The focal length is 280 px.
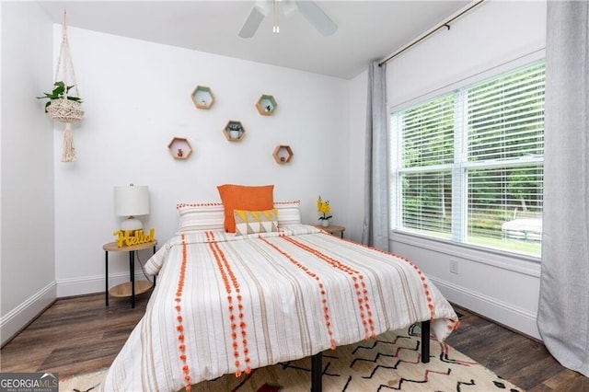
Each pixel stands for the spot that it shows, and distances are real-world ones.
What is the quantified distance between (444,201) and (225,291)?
230 centimetres

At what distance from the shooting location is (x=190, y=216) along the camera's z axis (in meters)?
2.69

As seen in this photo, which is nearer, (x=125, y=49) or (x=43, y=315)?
(x=43, y=315)

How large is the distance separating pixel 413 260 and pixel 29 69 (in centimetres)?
390

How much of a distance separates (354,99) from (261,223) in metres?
2.29

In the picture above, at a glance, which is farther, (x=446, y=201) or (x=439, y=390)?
(x=446, y=201)

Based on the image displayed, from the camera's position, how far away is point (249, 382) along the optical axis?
4.86 feet

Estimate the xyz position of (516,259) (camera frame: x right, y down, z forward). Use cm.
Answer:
(164, 47, 204)

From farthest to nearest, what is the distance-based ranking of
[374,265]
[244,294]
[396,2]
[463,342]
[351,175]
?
1. [351,175]
2. [396,2]
3. [463,342]
4. [374,265]
5. [244,294]

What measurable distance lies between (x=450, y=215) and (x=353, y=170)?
149 cm

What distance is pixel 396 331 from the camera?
2031mm

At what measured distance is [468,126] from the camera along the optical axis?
7.96ft

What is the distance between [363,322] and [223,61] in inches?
121

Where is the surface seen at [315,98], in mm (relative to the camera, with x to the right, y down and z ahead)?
(277, -1311, 3686)

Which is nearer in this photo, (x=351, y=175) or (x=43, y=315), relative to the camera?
(x=43, y=315)

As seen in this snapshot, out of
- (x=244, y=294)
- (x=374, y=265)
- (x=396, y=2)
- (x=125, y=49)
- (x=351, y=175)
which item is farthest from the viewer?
(x=351, y=175)

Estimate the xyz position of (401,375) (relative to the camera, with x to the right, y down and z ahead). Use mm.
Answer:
(598, 1003, 1536)

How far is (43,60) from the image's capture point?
7.97 feet

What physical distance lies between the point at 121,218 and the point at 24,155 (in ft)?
3.03

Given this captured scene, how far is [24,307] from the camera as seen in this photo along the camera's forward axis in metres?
2.09

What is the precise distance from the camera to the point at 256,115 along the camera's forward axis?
3357 millimetres

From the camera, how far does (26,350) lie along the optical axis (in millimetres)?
1789

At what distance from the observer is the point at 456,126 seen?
99.4 inches
